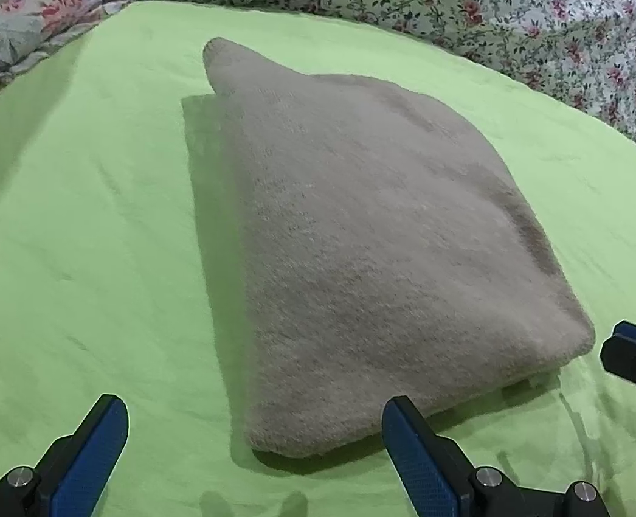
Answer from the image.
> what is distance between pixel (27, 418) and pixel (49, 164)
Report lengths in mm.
Roughly 203 mm.
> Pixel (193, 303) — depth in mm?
Roughly 196 mm.
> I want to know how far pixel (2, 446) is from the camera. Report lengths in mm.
Roughly 115 mm.
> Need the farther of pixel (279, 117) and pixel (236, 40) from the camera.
Pixel (236, 40).
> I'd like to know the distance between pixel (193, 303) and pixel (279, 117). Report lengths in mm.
Roughly 116 mm.
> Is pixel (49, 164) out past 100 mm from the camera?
Yep.
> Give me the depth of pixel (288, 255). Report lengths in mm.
Roughly 162 mm.
